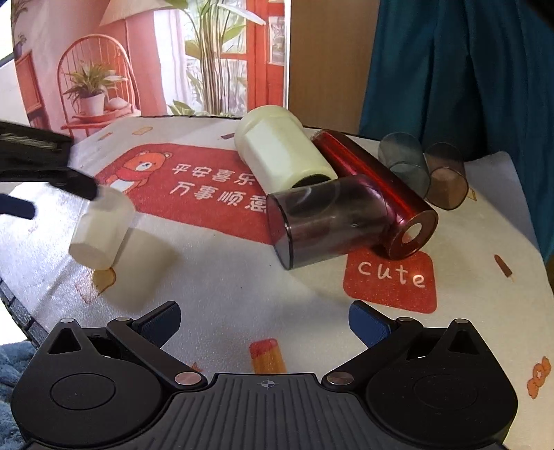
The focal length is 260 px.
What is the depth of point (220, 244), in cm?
24.6
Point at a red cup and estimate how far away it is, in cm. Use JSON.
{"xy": [400, 197], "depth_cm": 20.6}
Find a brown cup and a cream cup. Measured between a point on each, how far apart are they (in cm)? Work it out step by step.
Brown cup: at (446, 180), depth ~ 26.3 cm
Cream cup: at (284, 152), depth ~ 24.0 cm
Offset across the image ~ 21.0 cm
Depth offset = 26.3 - 24.0 = 2.3 cm
Total distance = sqrt(offset across the image**2 + depth offset**2) = sqrt(21.0**2 + 2.3**2) = 21.1 cm
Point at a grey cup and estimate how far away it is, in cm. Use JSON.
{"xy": [403, 163], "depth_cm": 26.0}
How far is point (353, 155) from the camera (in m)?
0.26
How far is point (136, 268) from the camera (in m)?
0.22
